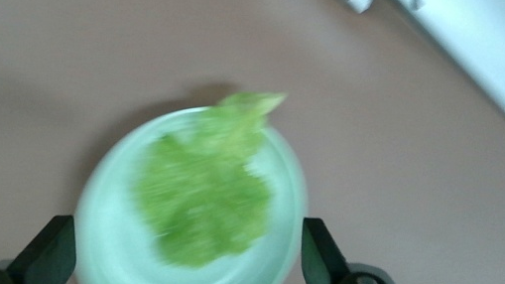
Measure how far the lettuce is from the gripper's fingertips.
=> 6.5 inches
